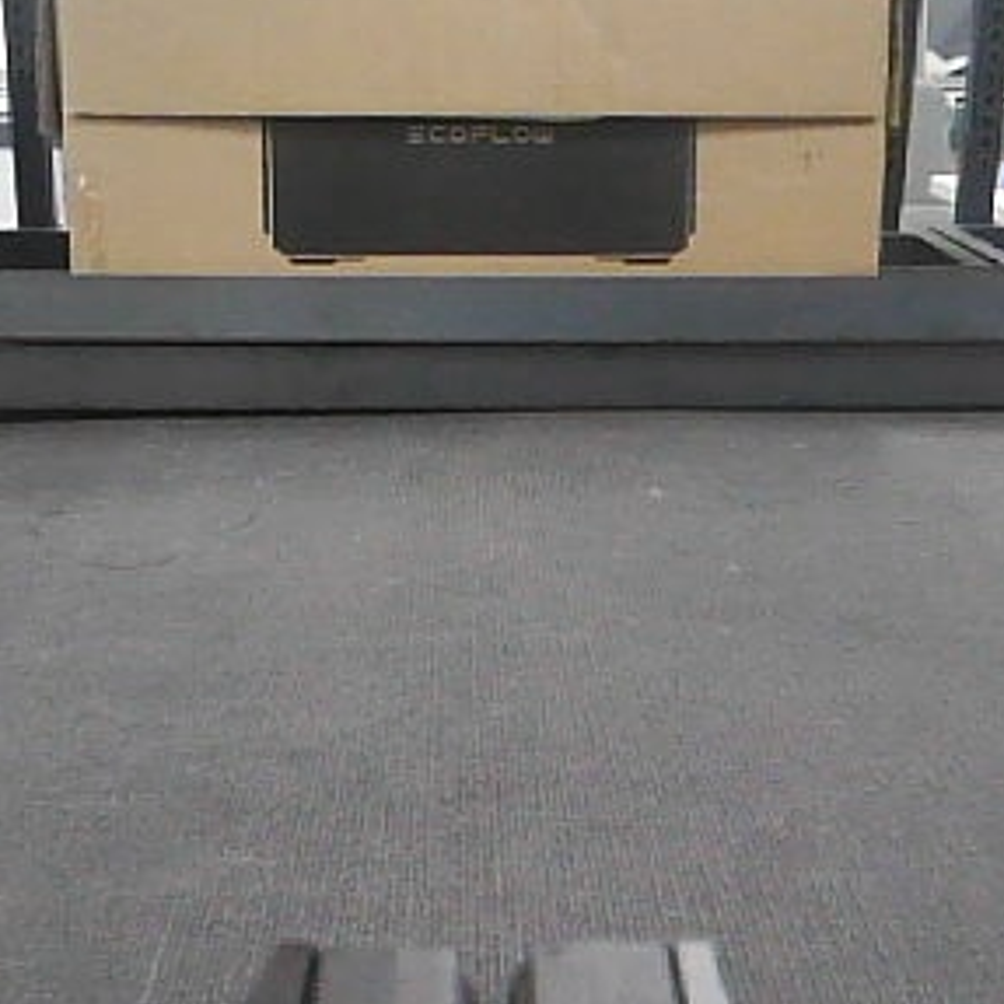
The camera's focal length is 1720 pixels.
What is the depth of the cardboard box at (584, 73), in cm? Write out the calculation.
Real span ≈ 45.7 cm
Opposite edges: (57, 73), (886, 73)
Span in pixels = 886 − 57 = 829 px
Distance from the camera = focal length × real span / span in pixels = 1720 × 45.7 / 829 = 94.8 cm
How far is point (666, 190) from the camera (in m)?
0.96
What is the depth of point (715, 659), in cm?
62.2
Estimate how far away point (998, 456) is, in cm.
88.1
